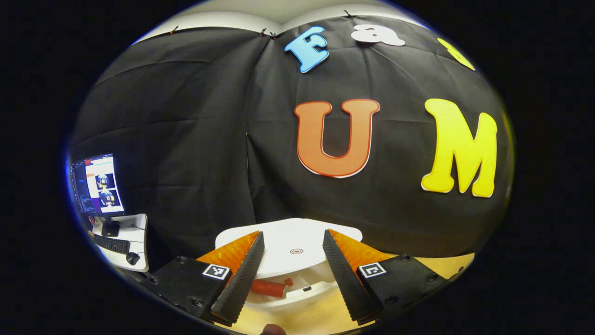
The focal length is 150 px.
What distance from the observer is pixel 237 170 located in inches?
27.23

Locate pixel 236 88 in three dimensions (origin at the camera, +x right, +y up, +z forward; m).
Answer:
(-0.301, 0.473, 0.594)

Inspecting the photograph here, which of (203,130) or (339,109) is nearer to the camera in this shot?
(339,109)

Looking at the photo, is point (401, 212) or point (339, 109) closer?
point (401, 212)

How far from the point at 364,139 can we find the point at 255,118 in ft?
1.620

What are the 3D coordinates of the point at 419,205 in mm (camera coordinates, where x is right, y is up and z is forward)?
(372, -120, 327)

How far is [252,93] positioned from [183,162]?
1.670ft

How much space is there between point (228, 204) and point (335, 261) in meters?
0.715

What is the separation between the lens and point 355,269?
72 millimetres

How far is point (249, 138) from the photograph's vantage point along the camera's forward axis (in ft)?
2.240

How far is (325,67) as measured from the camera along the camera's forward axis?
45.4 cm

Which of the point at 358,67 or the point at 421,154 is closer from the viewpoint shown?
the point at 421,154

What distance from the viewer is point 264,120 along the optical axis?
626 mm

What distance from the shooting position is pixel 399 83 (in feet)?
1.008

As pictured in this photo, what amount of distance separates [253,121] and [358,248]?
0.704 metres

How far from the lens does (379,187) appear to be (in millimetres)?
410

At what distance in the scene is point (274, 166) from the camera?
2.112 ft
